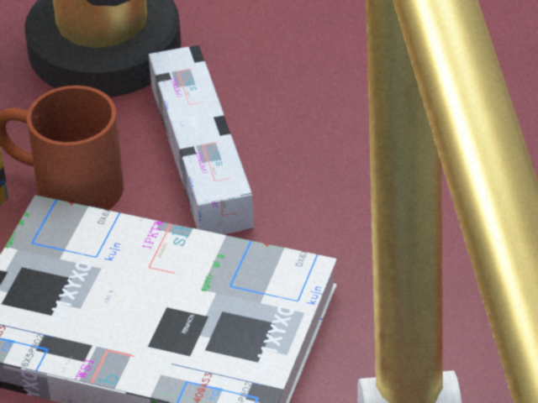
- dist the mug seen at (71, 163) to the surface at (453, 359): 1 foot
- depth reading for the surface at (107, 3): 5 feet
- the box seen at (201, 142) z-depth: 5 feet
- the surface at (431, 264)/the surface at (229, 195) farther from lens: The surface at (229, 195)
